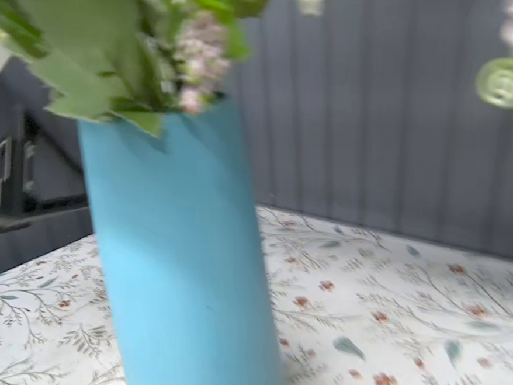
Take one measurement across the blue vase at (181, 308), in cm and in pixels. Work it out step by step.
Physical size ~ 7.9 cm
Endpoints: (113, 320), (268, 294)
Apparent size = sqrt((268 - 113)**2 + (320 - 294)**2) = 157 px
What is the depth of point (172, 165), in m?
0.158
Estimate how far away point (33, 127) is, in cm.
22.2
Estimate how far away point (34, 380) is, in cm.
35.2
